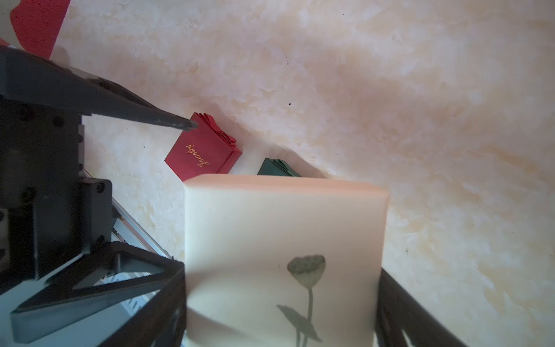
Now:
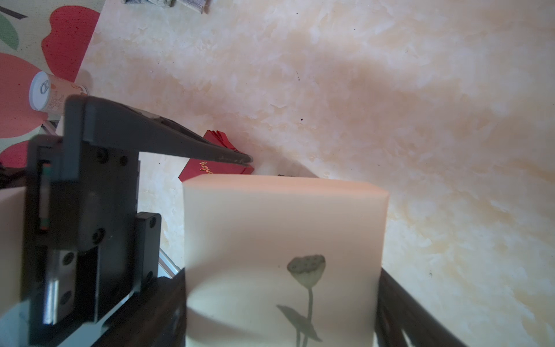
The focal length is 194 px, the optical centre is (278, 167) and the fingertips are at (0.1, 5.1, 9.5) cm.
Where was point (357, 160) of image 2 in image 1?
[343, 145]
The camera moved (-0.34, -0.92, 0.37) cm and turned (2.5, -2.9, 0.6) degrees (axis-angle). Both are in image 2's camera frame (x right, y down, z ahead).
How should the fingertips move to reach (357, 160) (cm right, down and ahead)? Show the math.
Match in image 1: (343, 145)
Lens distortion: small
With the camera's turn undone = (343, 145) rotated by (-2.5, 2.9, -0.6) degrees = (354, 152)
Disparity in y = 152 - 160 = -8 px, too small to triangulate
Depth: about 24.5 cm
Right of the camera = (x - centre x) * depth / focal length = (357 - 278) * 24.5 / 194 = 10.0 cm
Down from the camera = (y - centre y) * depth / focal length = (160 - 167) * 24.5 / 194 = -0.9 cm
Offset = (right, down, depth) - fingertips = (10.0, -0.9, 24.5) - (0.1, 5.1, 9.5) = (9.9, -6.0, 15.0) cm
Between the fingers? no
